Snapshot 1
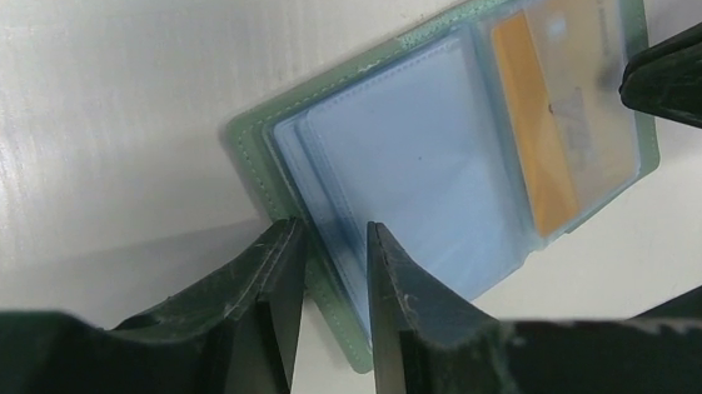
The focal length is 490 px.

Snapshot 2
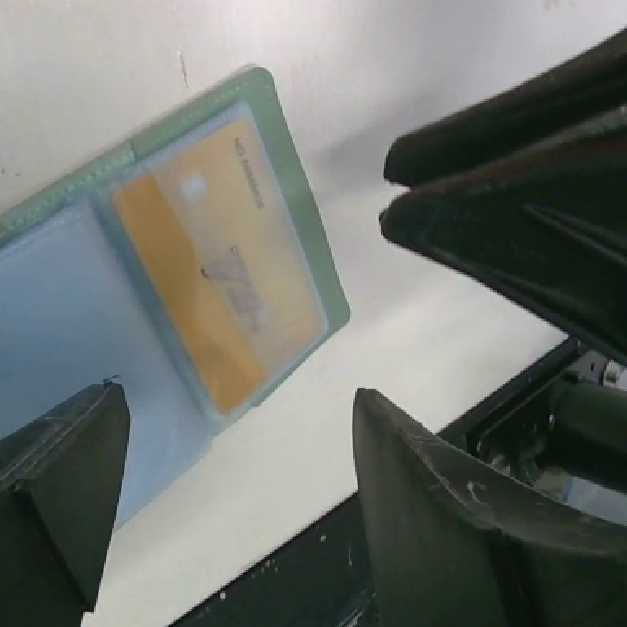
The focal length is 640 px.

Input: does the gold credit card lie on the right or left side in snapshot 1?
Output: right
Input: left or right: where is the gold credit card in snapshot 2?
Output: left
